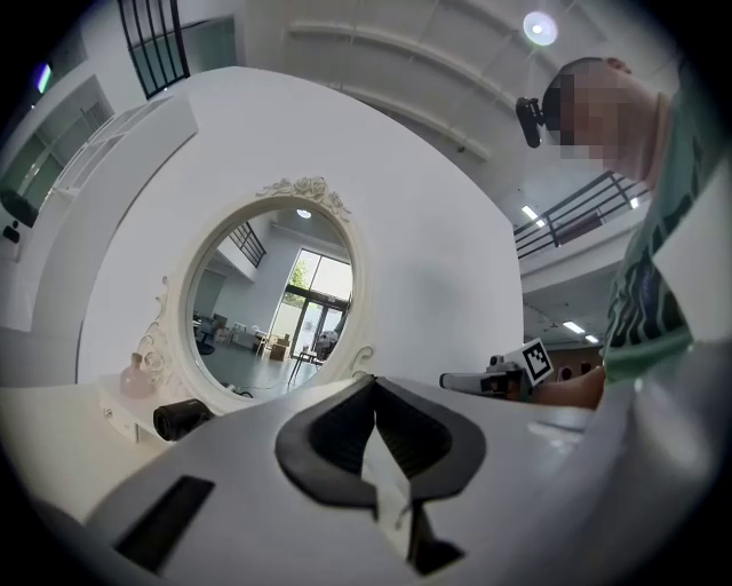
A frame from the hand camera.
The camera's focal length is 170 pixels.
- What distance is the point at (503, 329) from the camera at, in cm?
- 60.8 centimeters
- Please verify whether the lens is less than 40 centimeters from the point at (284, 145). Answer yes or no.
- No
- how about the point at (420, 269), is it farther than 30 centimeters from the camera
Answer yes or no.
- Yes
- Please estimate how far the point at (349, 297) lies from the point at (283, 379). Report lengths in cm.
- 27.4 centimeters
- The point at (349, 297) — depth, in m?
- 0.461 meters
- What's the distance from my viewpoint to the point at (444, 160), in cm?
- 81.8 centimeters
